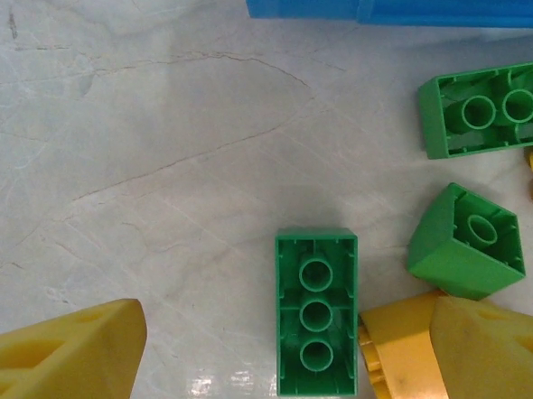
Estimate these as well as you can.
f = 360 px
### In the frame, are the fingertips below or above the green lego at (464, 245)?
below

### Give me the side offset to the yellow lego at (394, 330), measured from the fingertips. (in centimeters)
right 4.2

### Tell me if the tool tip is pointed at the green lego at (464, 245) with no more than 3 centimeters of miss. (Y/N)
N

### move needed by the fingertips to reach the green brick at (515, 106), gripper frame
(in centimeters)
right 9.2 / up 3.9 / forward 7.2

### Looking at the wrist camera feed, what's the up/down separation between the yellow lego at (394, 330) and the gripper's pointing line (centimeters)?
down 3.8

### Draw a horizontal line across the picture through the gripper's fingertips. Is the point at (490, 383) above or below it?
below

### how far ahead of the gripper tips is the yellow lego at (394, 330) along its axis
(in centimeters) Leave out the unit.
2.9

